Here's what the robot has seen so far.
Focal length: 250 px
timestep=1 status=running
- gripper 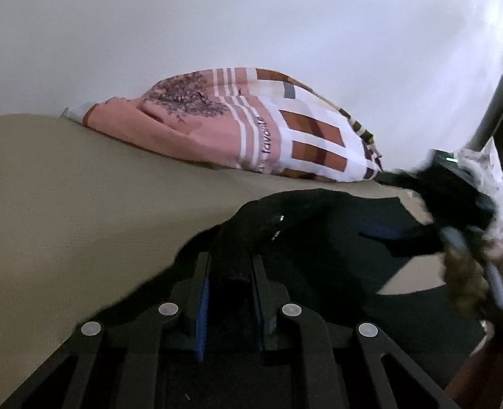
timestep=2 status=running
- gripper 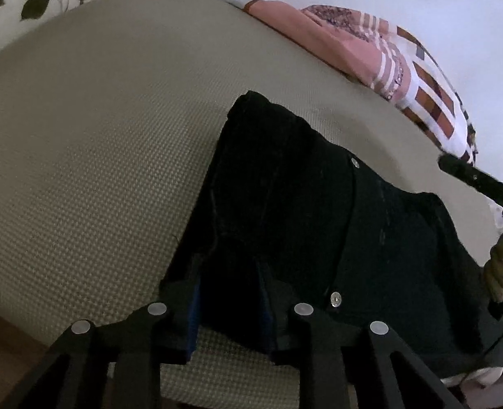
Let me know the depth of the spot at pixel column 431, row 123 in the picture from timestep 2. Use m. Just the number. 0.437
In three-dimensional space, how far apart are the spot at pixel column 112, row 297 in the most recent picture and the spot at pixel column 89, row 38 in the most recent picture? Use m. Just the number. 0.284
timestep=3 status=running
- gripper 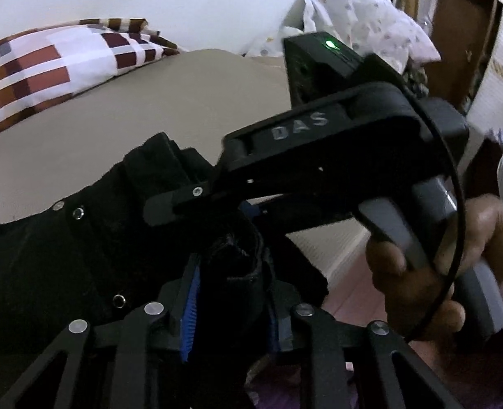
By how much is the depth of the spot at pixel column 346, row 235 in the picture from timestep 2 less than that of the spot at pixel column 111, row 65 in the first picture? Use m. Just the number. 0.241
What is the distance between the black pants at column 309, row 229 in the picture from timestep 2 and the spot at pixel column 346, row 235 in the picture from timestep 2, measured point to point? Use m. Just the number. 0.029
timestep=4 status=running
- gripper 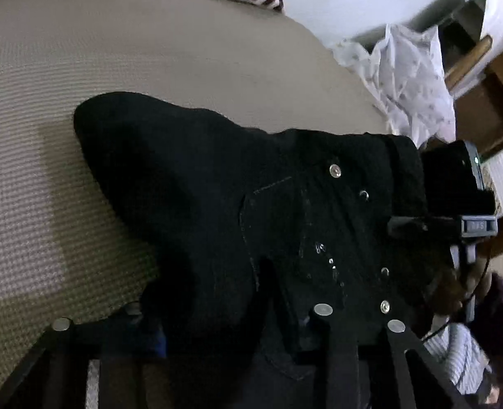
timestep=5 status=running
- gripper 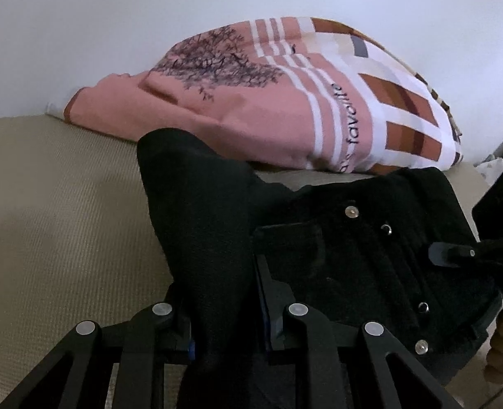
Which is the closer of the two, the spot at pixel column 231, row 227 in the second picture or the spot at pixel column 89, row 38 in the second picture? spot at pixel column 231, row 227 in the second picture
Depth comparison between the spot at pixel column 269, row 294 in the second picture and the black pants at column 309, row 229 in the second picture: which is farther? black pants at column 309, row 229 in the second picture
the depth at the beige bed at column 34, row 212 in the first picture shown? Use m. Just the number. 0.203
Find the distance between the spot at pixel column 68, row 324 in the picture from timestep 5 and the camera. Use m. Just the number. 0.120
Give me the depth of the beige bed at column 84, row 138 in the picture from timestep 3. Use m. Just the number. 0.282
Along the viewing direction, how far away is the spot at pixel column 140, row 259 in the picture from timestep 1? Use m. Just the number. 0.239
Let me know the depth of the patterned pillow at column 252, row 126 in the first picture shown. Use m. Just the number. 0.408
